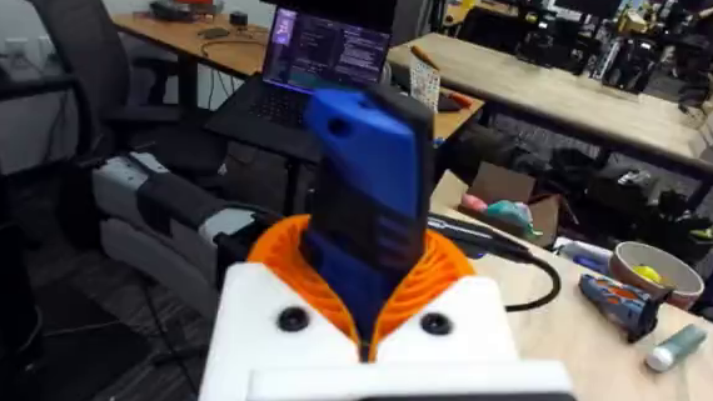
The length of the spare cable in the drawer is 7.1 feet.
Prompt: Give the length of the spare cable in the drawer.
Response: 7.1 feet

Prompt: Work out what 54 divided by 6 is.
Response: 54 divided by 6 is 9.

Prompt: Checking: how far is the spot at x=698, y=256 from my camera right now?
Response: about 216 centimeters

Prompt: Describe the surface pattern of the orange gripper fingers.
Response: curved parallel ribs

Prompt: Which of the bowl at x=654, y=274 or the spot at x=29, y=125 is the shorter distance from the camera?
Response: the bowl at x=654, y=274

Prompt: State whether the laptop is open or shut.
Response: open

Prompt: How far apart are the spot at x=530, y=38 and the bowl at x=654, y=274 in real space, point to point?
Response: about 201 centimeters

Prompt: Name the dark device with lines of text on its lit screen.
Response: a laptop

